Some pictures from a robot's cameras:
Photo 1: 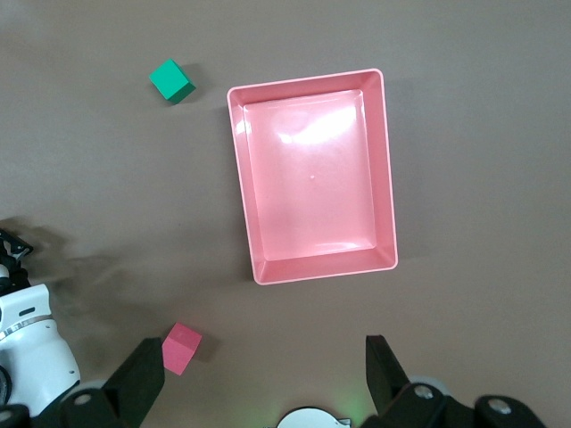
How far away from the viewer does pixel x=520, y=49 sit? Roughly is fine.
600 millimetres

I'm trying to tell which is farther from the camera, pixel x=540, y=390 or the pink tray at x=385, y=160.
Pixel x=540, y=390

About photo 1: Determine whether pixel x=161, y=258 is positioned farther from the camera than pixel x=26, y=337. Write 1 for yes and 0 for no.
1

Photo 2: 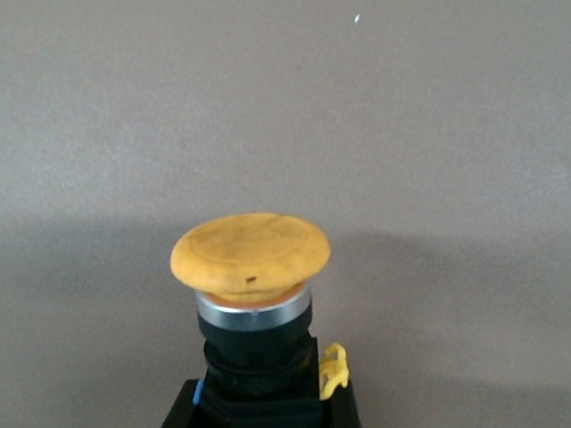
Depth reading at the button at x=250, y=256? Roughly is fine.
120 millimetres

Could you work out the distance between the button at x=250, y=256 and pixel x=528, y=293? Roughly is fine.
117 millimetres

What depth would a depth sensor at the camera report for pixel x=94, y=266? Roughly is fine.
215 millimetres

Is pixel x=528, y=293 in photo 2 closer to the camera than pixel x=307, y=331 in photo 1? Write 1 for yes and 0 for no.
1

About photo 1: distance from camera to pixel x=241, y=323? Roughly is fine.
700 millimetres

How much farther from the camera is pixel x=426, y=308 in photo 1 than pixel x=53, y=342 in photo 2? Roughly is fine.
472 millimetres

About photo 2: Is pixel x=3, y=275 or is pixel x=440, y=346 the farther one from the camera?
Pixel x=3, y=275

